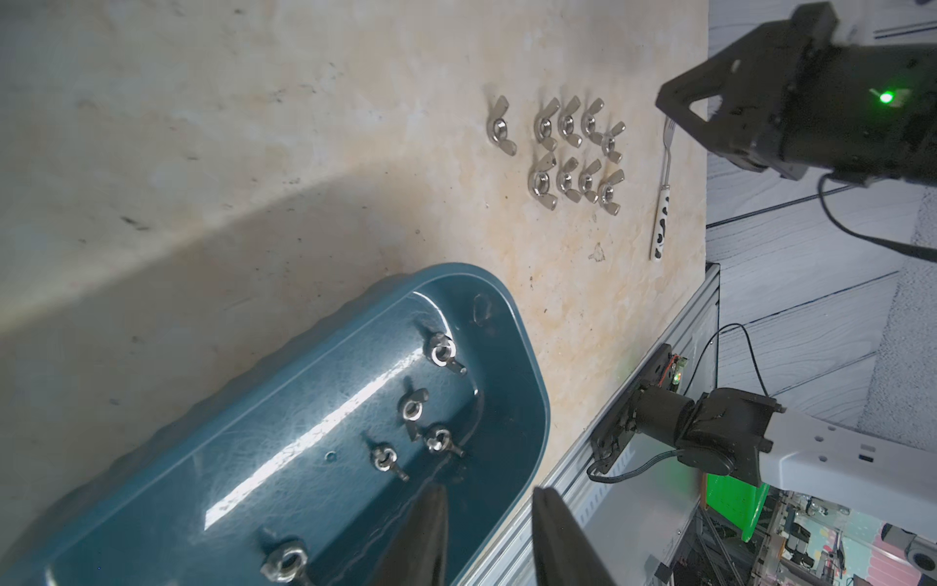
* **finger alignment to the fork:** Right 23 cm, up 1 cm.
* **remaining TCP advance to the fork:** 35 cm.
